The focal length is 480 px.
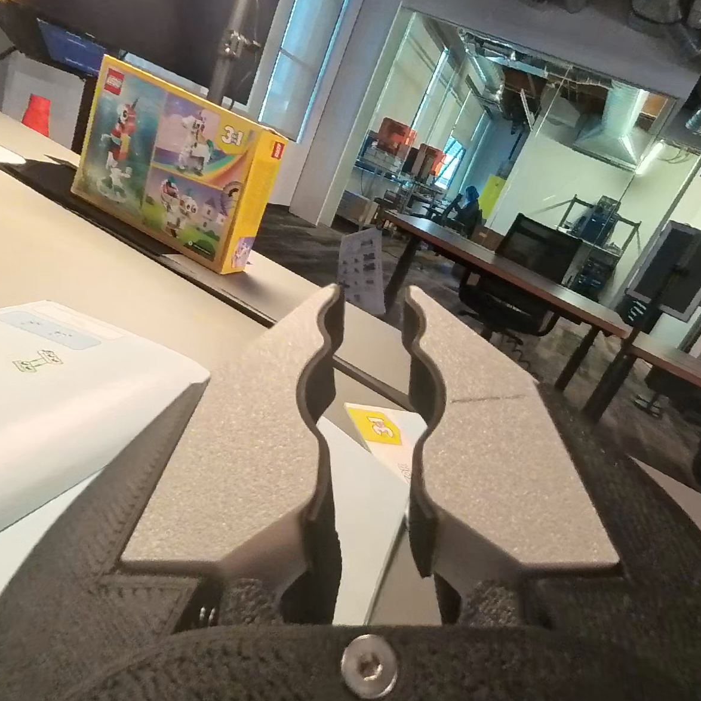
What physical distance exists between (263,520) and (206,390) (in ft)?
0.112

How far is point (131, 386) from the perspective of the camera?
9.64 inches

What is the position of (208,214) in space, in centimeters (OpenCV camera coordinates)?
(-13.4, -13.0, 46.0)

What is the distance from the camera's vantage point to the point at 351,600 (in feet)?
0.620

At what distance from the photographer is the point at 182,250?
48.0 centimetres

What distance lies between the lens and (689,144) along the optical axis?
15.456 feet

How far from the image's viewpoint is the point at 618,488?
0.073 metres

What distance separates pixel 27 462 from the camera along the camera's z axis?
18.4 cm

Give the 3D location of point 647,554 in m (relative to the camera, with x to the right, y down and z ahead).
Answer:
(0.040, 0.027, 0.064)

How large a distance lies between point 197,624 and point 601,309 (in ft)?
8.554

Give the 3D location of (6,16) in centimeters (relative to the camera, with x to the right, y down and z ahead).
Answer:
(-95.2, -93.2, 135.9)

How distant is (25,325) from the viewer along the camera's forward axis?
0.267m

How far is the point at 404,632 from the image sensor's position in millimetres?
54

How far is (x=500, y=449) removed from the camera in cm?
8.0
